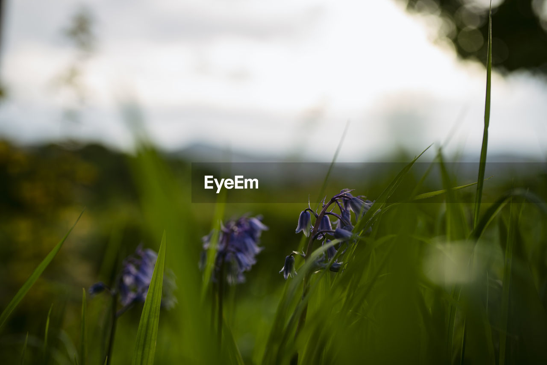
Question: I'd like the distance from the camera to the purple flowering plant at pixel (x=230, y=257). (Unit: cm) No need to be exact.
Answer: Roughly 59 cm.

